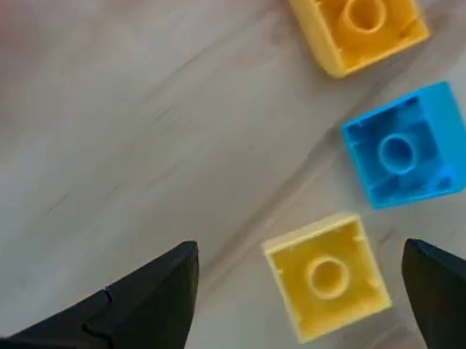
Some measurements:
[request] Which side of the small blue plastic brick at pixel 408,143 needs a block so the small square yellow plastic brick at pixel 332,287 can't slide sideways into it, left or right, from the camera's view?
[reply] left
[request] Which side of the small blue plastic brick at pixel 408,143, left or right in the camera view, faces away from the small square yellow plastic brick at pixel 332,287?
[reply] right
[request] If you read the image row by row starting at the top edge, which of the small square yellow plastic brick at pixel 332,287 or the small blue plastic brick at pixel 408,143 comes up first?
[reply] the small blue plastic brick
